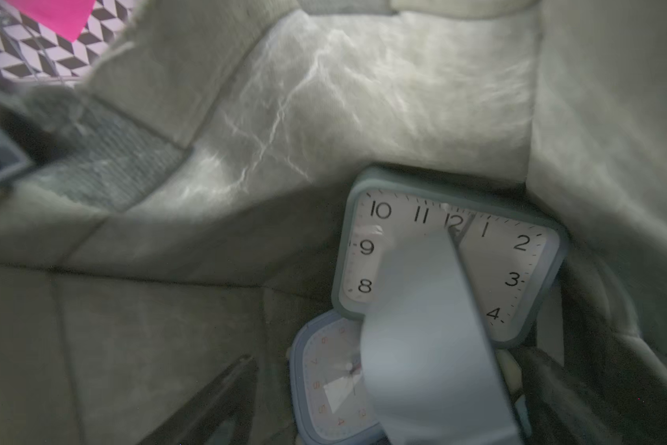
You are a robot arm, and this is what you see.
### Say the depth of the alarm clock near column 525, row 237.
105 millimetres

### If the end effector should aim straight at the alarm clock near column 525, row 237, what in-plane move is needed?
right by 63 millimetres / up by 34 millimetres

